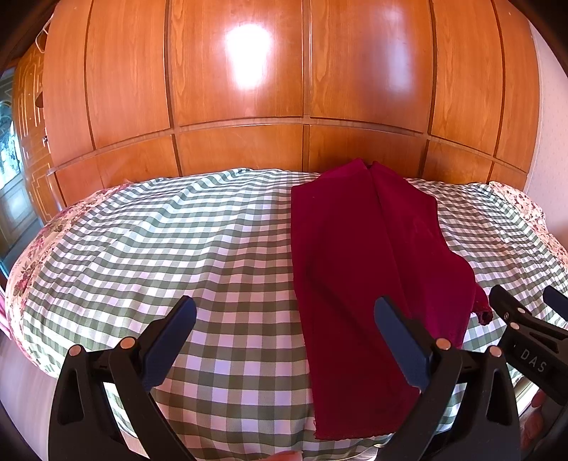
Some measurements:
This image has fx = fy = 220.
Question: Tell me the distance between the camera and the point at (418, 107).
Answer: 441 millimeters.

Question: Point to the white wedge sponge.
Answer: I can't answer that: there isn't a white wedge sponge in the photo.

Question: how far away is the point at (198, 205) from the point at (168, 109)
Answer: 336 millimeters.

Question: Point to a green-and-white checked bedspread.
Answer: (178, 248)

